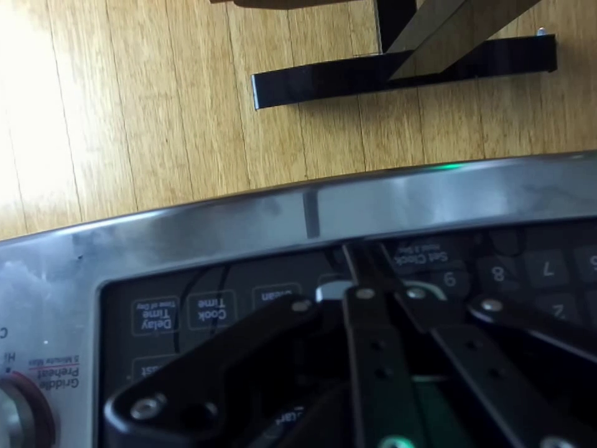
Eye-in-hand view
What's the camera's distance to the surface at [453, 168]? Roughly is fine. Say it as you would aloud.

nineteen centimetres

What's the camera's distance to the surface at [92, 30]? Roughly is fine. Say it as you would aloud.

one hundred five centimetres

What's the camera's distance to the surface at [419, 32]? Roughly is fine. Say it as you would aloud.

sixty-five centimetres

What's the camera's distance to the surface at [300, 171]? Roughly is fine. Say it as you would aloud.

one hundred seven centimetres

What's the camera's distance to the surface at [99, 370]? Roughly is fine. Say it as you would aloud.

seventeen centimetres

